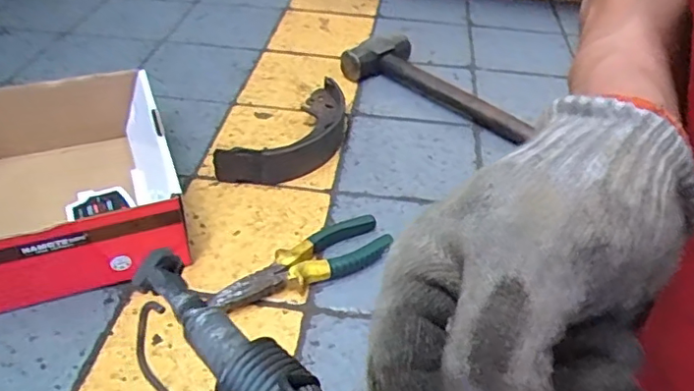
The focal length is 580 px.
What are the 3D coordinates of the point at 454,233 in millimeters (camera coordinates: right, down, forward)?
(35, 12, 189)

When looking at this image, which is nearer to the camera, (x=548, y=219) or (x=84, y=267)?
(x=548, y=219)

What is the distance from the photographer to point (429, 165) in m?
0.643

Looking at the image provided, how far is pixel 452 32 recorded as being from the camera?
89.8cm

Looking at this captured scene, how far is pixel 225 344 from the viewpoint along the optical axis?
6.43 inches

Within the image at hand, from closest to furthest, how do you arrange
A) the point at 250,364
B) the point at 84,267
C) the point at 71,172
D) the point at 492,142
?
the point at 250,364 < the point at 84,267 < the point at 71,172 < the point at 492,142

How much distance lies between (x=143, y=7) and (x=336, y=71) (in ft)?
1.131

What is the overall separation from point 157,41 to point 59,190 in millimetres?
320

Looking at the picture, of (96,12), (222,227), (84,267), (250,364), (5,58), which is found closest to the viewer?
(250,364)

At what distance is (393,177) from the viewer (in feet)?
2.047

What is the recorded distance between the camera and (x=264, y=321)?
18.40 inches

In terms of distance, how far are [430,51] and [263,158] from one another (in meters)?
0.368

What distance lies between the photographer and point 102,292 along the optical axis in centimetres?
48.0

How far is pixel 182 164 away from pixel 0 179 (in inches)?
7.02

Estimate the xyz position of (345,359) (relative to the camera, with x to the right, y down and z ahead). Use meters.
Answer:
(-0.001, 0.125, 0.443)

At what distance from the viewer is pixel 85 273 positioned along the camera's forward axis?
0.477 m

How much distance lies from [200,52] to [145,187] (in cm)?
28.5

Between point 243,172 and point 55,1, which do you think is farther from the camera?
point 55,1

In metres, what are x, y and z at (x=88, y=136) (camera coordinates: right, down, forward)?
(-0.279, -0.064, 0.626)

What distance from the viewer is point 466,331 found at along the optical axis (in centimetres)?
16.0

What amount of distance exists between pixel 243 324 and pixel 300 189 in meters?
0.179

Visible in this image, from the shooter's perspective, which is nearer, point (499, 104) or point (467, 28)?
point (499, 104)

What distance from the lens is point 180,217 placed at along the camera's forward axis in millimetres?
471
